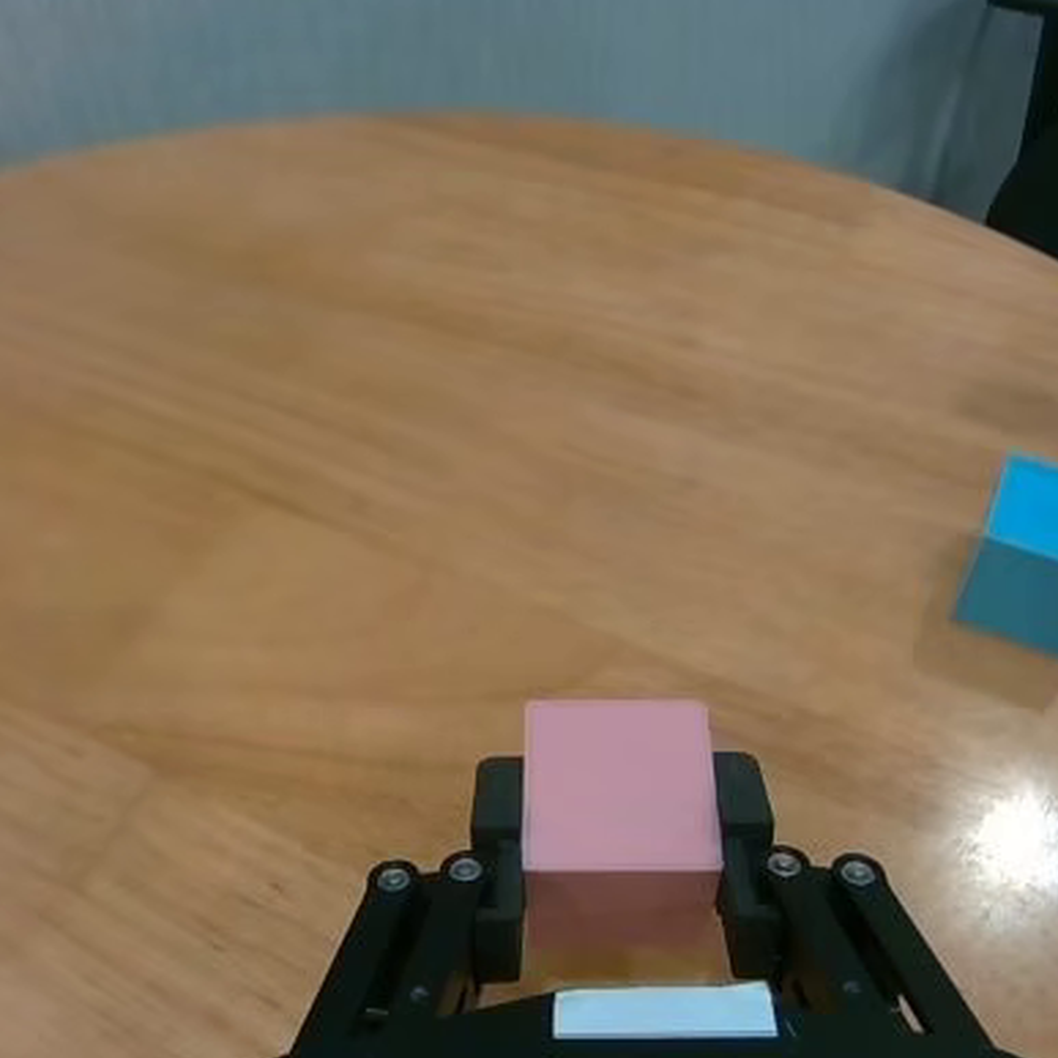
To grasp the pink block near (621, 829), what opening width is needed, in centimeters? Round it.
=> Something like 3 cm.
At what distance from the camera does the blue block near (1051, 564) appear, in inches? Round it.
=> Around 9 in.
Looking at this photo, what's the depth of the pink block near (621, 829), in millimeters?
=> Close to 160 mm.
